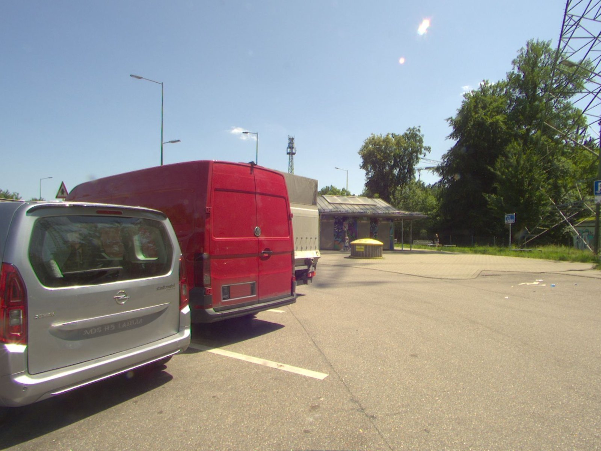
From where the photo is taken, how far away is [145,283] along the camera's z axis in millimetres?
3593

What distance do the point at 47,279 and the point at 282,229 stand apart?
3.51 m

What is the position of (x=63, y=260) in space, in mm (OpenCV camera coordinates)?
(-2005, 283, 3225)

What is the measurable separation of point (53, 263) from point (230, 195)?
8.05 feet

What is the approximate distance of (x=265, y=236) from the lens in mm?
5698

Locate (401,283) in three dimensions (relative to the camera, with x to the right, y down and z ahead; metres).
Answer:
(3.21, 1.77, 11.50)

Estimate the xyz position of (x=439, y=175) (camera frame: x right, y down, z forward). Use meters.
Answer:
(19.94, -6.91, 51.95)

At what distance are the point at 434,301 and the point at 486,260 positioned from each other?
46.4 ft

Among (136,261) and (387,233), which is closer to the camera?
(136,261)

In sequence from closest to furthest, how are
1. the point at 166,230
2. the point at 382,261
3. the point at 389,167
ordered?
the point at 166,230, the point at 382,261, the point at 389,167

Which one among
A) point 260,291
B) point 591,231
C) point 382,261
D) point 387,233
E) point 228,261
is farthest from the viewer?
point 591,231

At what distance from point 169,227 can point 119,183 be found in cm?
310

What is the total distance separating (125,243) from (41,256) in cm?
138

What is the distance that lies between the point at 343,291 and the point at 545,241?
47.1 metres

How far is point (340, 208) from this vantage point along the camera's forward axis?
2898 cm

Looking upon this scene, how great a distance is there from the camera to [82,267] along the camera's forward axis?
3296 mm

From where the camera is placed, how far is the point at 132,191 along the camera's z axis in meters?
6.17

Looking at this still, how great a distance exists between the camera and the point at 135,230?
428 cm

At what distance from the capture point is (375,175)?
64.1 m

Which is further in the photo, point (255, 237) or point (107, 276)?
point (255, 237)

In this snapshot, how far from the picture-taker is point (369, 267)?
1697 cm

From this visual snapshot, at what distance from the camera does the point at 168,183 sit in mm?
5551

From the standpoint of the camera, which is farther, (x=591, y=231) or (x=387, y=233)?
(x=591, y=231)
